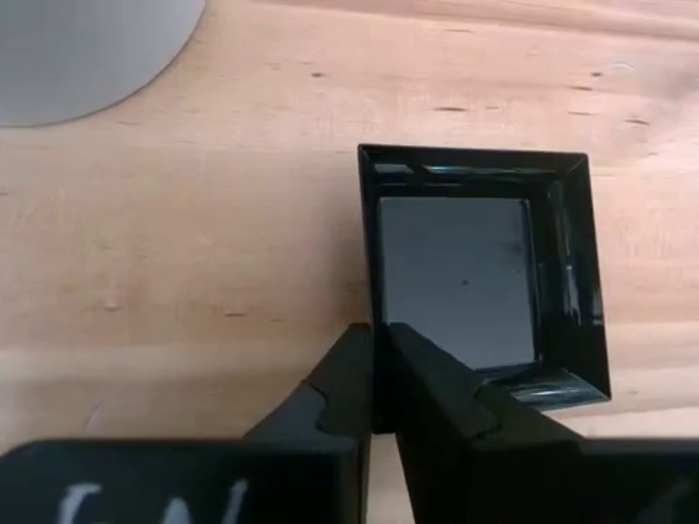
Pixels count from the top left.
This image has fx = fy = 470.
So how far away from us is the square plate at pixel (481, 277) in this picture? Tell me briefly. It's roughly 11.9 cm from the lens.
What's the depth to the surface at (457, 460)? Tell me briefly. I'd estimate 6.1 cm.
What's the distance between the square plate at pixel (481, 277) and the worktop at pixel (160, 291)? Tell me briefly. Roughly 7.8 cm in a straight line.
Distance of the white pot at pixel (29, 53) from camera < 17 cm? yes
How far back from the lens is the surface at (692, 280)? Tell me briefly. The camera is 14.4 cm from the surface at (692, 280).
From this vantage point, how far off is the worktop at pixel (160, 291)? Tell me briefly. Roughly 10.9 cm.
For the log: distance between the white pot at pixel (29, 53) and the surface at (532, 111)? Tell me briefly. It comes to 12.6 cm.
